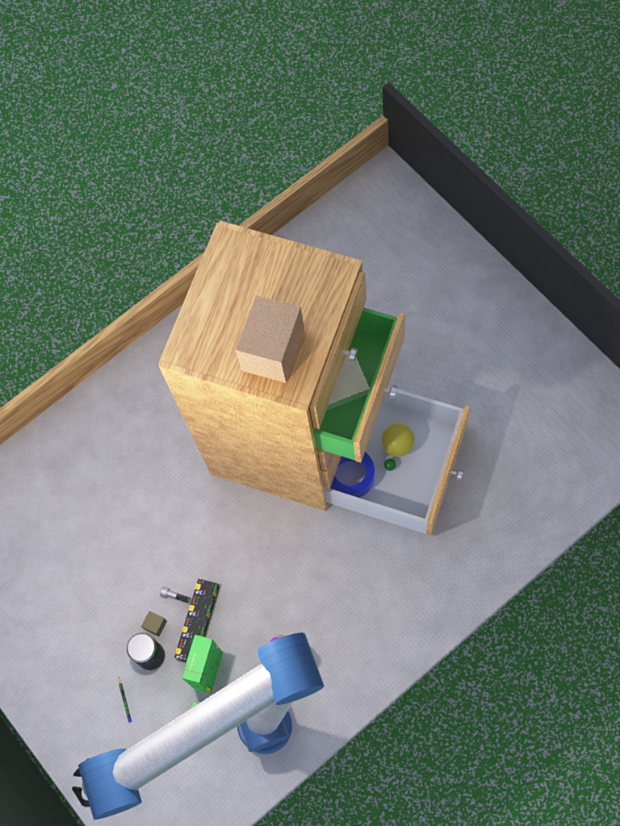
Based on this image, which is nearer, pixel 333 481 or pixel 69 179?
pixel 333 481

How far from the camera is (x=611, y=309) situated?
2818 millimetres

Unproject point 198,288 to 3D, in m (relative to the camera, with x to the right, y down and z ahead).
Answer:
(-0.216, -0.241, 2.381)

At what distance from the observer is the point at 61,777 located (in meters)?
2.75

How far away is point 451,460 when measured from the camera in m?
2.81

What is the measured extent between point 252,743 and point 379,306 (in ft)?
3.68

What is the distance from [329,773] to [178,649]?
2.633 feet

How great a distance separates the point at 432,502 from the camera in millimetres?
2801

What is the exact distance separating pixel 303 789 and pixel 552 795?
2.205ft

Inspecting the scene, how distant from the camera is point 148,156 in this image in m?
4.08

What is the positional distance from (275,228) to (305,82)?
1154mm

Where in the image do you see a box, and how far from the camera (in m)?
[197,616], 2.821 m

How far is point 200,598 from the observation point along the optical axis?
111.59 inches

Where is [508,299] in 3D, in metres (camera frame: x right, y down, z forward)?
(0.497, -0.284, 3.083)

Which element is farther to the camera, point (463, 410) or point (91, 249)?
point (91, 249)

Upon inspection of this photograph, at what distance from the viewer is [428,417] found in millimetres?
2974

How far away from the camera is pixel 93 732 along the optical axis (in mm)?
2782

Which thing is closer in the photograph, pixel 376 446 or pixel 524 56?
pixel 376 446
